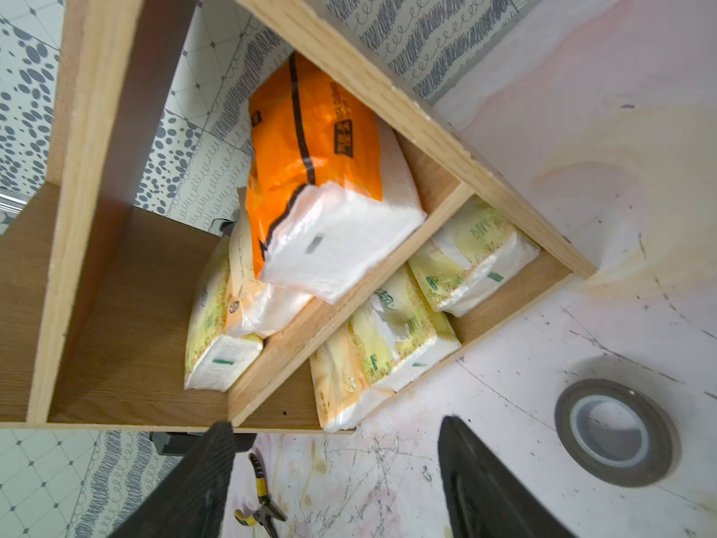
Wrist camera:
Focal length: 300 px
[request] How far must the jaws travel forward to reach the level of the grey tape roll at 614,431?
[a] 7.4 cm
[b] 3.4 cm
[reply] [a]
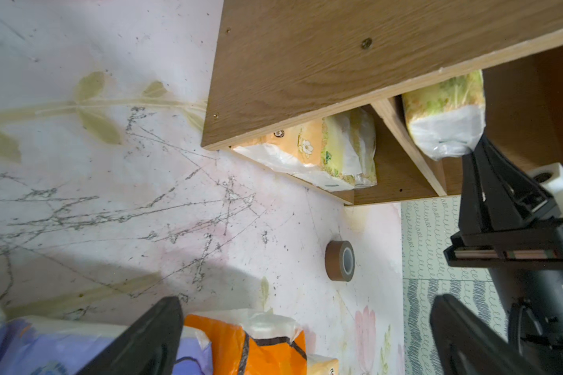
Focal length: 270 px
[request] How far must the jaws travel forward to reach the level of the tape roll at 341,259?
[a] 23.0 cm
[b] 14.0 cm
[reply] [a]
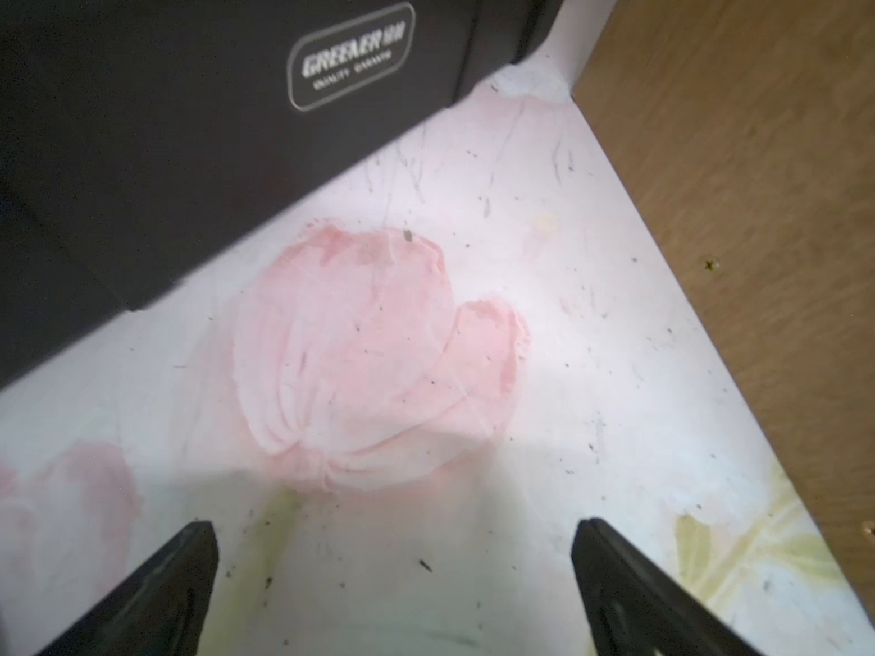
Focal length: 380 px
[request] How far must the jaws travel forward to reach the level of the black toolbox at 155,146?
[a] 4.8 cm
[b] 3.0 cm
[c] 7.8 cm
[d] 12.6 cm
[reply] [a]
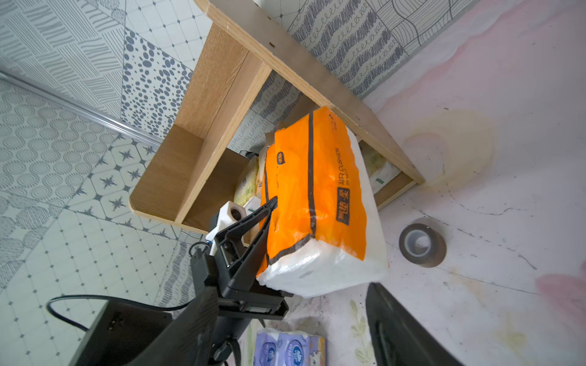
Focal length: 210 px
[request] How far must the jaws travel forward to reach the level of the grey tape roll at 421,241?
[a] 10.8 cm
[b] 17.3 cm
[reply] [b]
